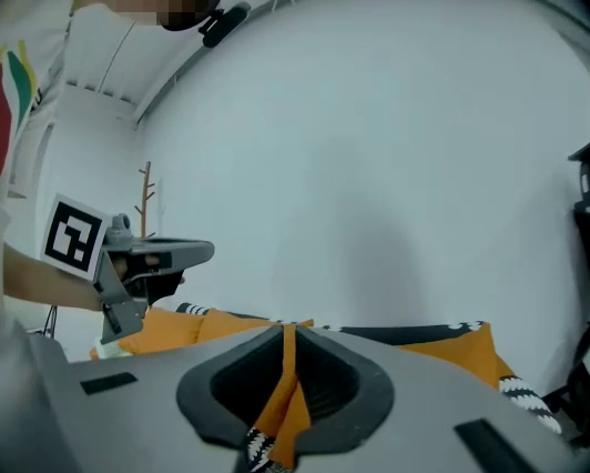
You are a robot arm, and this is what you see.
Question: Depth estimate for the surface at 382,139, please. I need it in millimetres.
Answer: 515 mm

Question: Depth estimate for the surface at 410,199, please. I need it in millimetres.
Answer: 484 mm

Question: Depth estimate for the surface at 299,144, please. I need it in millimetres.
Answer: 636 mm

Question: Depth estimate for the surface at 317,324, please. I need it in millimetres.
Answer: 604 mm

Question: Depth estimate for the surface at 272,232, please. I need it in millimetres.
Answer: 686 mm

Question: Depth estimate for the surface at 318,298, please. I need it in millimetres.
Answer: 605 mm

